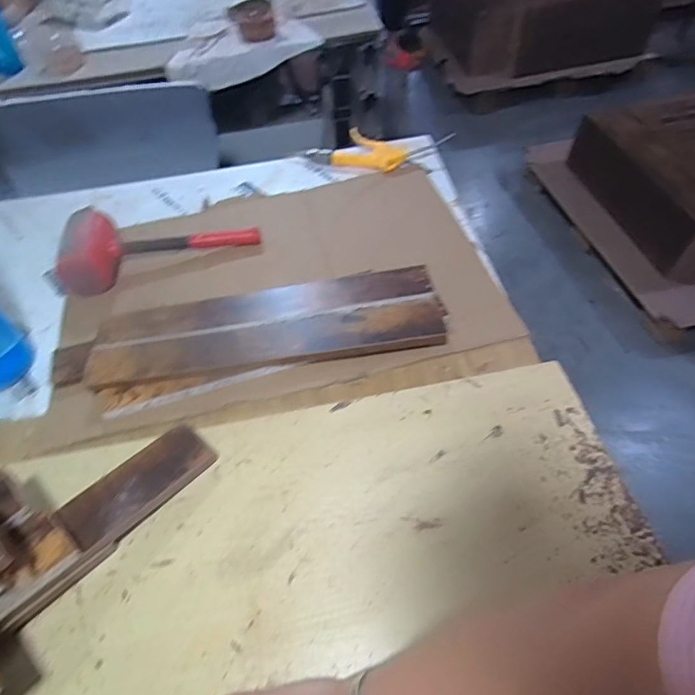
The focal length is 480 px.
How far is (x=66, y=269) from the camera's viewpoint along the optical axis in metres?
0.705

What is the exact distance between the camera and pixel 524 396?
568 millimetres

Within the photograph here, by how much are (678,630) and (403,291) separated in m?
0.507

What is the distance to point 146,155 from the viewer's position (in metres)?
1.472

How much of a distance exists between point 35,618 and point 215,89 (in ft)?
4.245

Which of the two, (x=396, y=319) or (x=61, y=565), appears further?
(x=396, y=319)

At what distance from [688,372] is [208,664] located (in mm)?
1837

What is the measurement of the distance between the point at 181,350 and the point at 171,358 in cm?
1.7

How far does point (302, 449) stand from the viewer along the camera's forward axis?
0.543 metres

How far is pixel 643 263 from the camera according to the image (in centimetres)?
191.4

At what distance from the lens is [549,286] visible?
1.947 meters

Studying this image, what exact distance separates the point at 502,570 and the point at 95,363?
55.3cm

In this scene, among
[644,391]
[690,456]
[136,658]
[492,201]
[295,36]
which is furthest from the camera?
[492,201]

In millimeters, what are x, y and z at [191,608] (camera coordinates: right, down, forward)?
(-152, 254, 447)

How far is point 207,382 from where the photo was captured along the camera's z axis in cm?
61.1

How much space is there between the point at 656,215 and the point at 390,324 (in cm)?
173.6

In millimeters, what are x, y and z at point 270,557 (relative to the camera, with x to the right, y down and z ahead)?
(-79, 214, 475)

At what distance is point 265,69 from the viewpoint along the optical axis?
4.317 ft

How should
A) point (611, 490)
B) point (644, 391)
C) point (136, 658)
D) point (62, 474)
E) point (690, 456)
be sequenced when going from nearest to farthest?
point (136, 658)
point (611, 490)
point (62, 474)
point (690, 456)
point (644, 391)

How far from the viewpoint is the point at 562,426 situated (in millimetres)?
543

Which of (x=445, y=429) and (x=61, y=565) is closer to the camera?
(x=61, y=565)

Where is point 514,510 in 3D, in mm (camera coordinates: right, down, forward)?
(169, 167, 481)

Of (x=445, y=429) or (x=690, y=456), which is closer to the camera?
(x=445, y=429)
